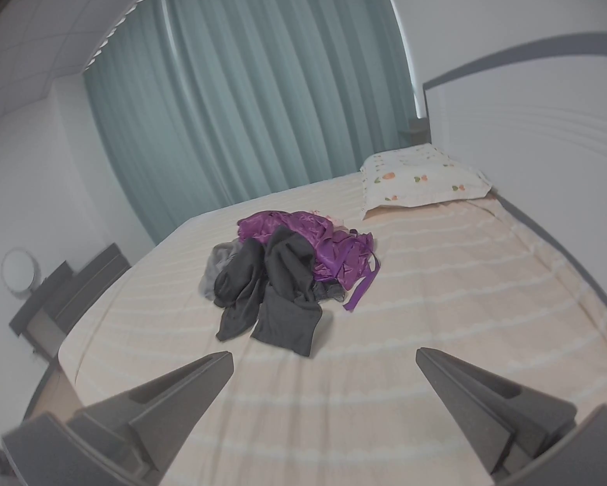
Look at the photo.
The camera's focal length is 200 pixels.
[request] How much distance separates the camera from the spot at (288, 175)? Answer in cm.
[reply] 164
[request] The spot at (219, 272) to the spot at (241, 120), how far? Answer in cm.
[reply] 145
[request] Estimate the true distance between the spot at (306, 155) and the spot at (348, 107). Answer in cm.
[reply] 48
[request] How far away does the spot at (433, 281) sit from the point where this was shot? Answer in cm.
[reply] 34
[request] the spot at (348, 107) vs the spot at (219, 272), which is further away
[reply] spot at (348, 107)
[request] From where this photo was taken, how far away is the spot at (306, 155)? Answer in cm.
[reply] 152
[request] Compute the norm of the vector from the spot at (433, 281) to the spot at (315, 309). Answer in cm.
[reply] 24
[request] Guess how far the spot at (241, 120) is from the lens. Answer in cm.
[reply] 146
